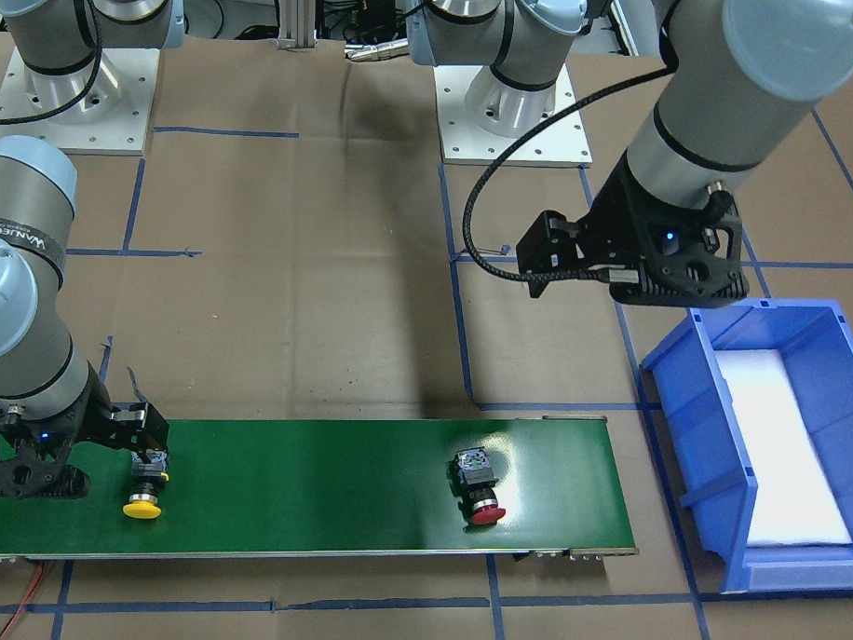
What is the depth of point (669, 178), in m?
0.417
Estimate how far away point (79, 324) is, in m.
0.901
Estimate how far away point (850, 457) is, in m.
0.780
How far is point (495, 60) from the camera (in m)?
0.973
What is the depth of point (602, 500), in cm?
74.3
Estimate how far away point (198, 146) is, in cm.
106.5
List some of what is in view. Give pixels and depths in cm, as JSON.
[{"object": "red black wire pair", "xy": [41, 566], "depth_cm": 73.3}]
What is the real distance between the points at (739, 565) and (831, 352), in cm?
30.3
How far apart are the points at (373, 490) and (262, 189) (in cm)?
51.7
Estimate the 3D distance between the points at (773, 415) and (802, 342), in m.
0.105
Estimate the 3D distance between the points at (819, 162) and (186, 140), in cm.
108.9
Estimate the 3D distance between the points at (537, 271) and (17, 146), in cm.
43.8
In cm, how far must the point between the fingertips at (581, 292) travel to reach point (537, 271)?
7.1
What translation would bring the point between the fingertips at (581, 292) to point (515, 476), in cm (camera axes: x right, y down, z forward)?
-2.1, 20.9, 15.0
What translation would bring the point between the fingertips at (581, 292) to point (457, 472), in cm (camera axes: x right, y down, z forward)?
-9.0, 20.2, 14.1
